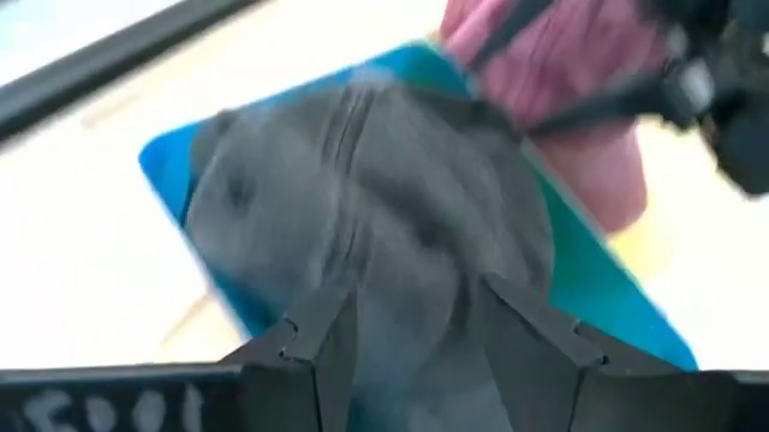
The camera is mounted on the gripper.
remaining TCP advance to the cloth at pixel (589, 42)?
~13.8 cm.
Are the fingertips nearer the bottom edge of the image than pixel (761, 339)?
No.
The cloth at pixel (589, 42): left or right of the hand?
Right.
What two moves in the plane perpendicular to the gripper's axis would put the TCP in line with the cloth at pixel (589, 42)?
Right: 10.1 cm, up: 7.5 cm.
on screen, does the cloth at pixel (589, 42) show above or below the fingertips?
Above.
